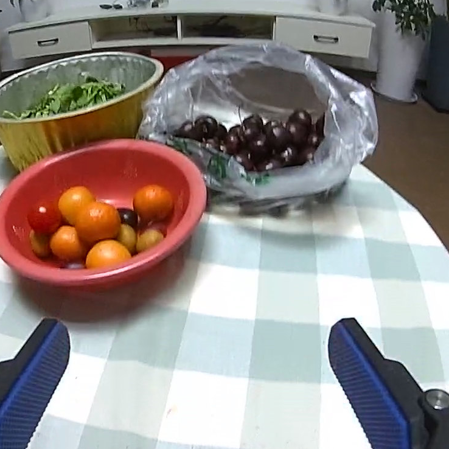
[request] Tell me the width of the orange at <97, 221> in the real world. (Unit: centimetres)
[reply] About 4.0 centimetres.
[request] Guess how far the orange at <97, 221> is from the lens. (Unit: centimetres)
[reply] I'd estimate 30.0 centimetres.
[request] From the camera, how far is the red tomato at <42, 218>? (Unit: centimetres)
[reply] Depth: 30.6 centimetres.
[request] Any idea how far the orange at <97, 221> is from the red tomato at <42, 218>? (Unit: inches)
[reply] Estimated: 2.1 inches.
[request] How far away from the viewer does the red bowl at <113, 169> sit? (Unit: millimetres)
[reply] About 394 millimetres.
